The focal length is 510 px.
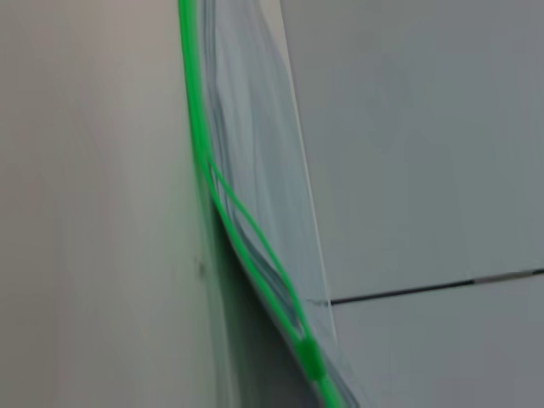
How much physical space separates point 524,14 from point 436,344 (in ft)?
0.908

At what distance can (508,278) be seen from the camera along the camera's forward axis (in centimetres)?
39.0

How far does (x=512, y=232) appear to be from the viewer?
1.285 ft

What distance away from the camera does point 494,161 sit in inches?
15.89

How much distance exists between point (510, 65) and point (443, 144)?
0.278 feet

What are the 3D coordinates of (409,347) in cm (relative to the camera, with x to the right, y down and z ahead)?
(10.3, 11.1, 40.4)

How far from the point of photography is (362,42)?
45.9 cm

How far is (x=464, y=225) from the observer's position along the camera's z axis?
0.402 m

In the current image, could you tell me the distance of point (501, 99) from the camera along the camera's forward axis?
0.415m

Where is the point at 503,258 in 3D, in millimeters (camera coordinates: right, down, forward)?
(170, 40, 391)

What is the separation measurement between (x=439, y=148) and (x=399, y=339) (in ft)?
0.512

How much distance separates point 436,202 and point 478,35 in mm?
146

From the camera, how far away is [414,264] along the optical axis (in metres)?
0.412

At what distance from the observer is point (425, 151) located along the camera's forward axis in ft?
1.377
